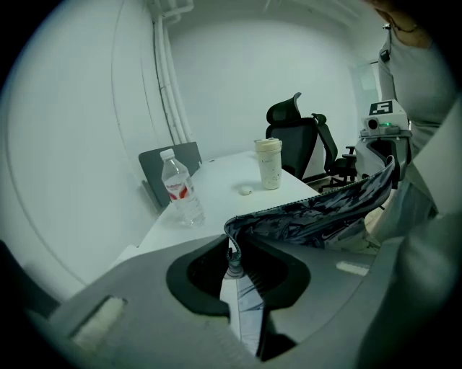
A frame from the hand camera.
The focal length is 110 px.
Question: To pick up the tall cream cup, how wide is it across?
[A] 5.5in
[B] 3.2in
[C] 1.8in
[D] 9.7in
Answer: [B]

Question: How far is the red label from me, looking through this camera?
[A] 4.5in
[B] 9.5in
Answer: [B]

